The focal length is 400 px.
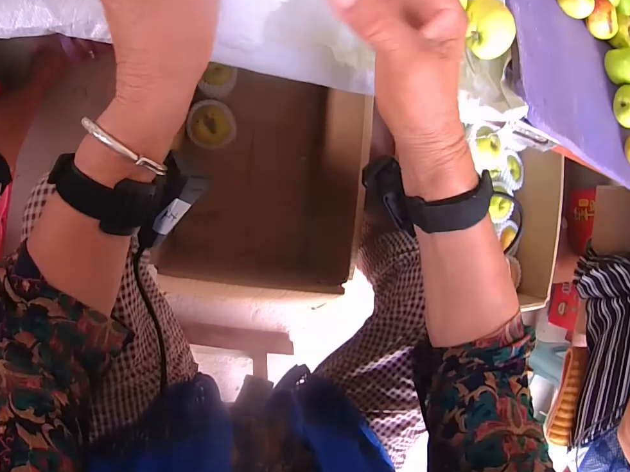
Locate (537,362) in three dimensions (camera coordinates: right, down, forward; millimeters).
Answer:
(610, 347, 905)

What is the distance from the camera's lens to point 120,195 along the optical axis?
206mm

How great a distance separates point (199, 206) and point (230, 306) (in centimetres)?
20.7

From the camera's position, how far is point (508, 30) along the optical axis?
35.6cm

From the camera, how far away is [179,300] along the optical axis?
73.1 centimetres

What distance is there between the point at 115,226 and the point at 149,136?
0.203 ft

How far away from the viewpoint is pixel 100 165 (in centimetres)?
19.0

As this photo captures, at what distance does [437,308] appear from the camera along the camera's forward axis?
1.018 ft

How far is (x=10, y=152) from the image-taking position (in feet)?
1.46

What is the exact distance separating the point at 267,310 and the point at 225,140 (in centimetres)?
34.3

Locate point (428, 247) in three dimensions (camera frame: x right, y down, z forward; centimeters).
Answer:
(8.6, 1.0, 29.2)

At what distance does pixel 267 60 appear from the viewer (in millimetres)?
325

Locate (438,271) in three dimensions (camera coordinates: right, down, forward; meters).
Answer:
(0.096, 0.028, 0.293)

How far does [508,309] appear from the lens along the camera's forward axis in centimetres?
28.3

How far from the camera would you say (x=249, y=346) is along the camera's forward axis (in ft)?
2.52
